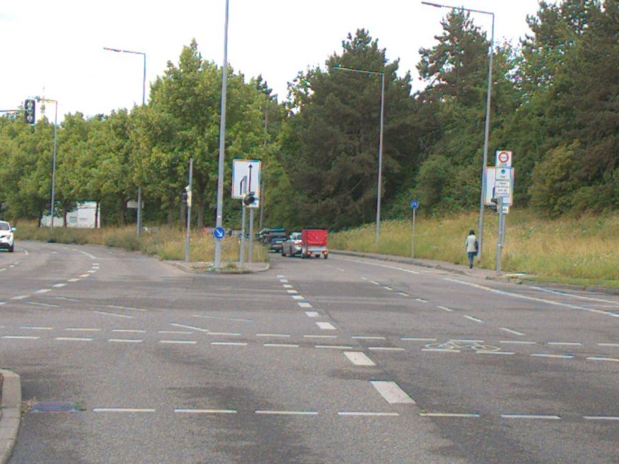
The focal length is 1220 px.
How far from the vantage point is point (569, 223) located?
6642 cm

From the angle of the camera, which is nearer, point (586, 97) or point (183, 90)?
point (183, 90)

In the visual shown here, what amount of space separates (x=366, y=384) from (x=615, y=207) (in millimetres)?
60339

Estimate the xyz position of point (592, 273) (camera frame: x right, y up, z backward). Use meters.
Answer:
(9.62, -1.36, -41.67)

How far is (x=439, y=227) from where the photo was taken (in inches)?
3116

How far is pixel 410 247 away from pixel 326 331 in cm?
5400

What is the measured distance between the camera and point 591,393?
38.5ft

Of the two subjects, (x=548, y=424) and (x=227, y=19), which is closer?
(x=548, y=424)

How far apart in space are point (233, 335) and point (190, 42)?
47.3 meters

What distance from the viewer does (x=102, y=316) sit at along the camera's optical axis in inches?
824

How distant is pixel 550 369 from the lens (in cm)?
1361

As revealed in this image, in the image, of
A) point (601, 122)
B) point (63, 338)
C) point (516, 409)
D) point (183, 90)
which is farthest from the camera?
point (601, 122)

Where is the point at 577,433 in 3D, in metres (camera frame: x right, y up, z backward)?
(2.05, -1.47, -9.41)

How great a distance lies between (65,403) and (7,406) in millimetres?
694

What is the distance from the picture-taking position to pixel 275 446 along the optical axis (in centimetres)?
845

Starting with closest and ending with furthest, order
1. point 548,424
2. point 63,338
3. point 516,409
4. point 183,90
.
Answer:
1. point 548,424
2. point 516,409
3. point 63,338
4. point 183,90

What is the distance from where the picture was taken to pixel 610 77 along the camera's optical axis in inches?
2806

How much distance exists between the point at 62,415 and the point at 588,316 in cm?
1587

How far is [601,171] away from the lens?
237ft

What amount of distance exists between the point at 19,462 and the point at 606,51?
2606 inches

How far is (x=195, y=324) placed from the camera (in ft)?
64.3

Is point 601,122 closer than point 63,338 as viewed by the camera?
No

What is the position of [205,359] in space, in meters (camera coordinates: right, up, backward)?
(-1.19, -1.39, -14.01)
